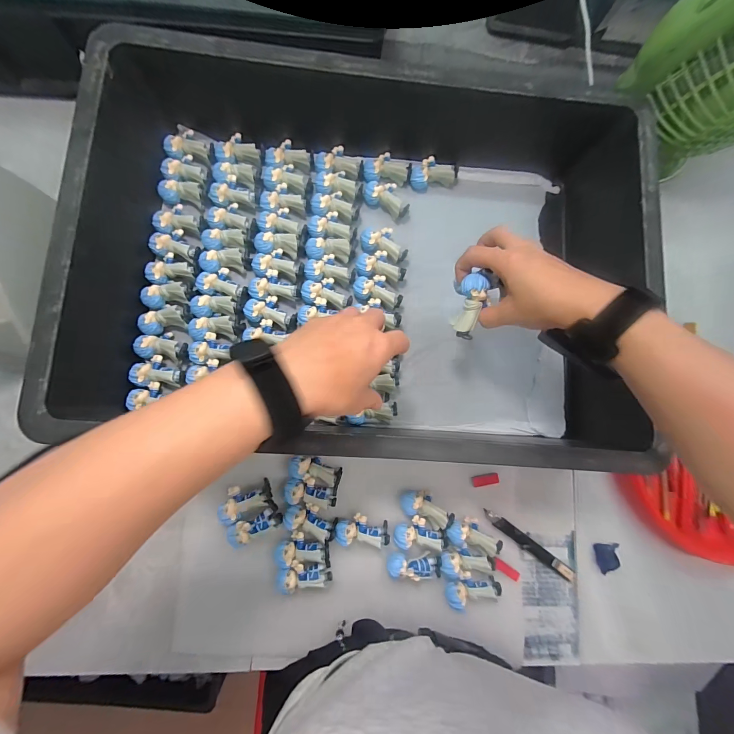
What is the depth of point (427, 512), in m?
0.385
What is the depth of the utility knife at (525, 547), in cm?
41.6
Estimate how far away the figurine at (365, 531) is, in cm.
39.5
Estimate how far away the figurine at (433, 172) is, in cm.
44.9
